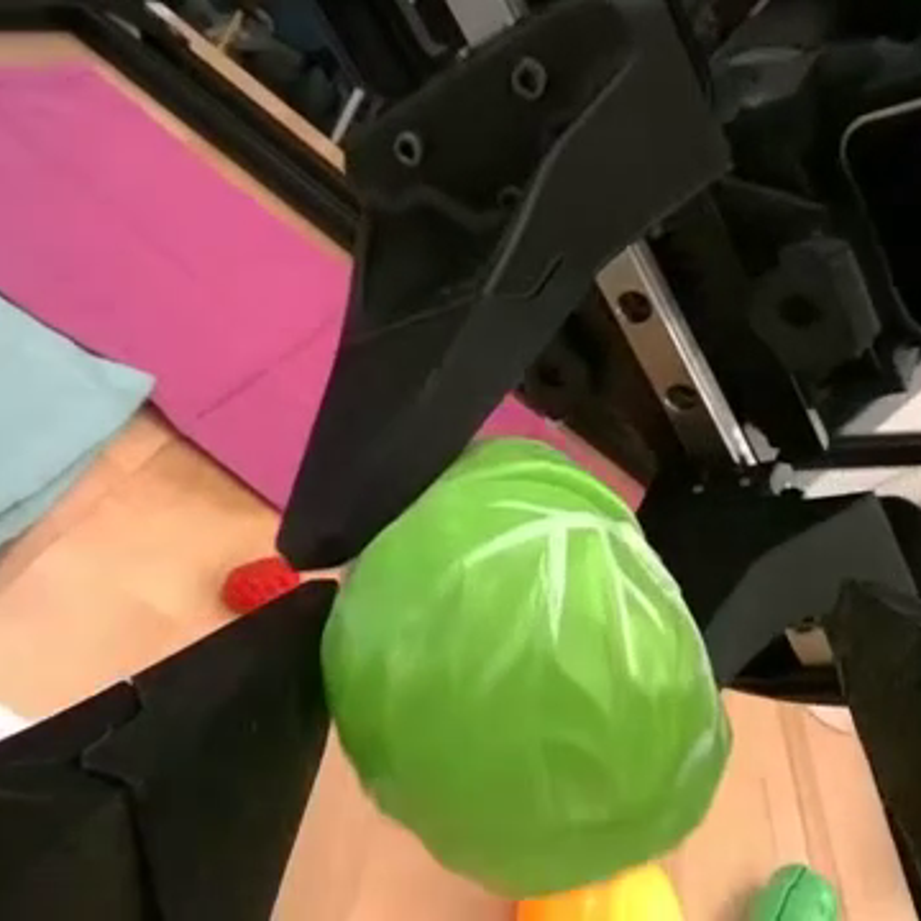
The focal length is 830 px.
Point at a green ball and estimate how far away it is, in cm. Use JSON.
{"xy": [525, 669], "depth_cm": 8.0}
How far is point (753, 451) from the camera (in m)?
0.16
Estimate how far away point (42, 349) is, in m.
0.32
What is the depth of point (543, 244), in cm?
10.8
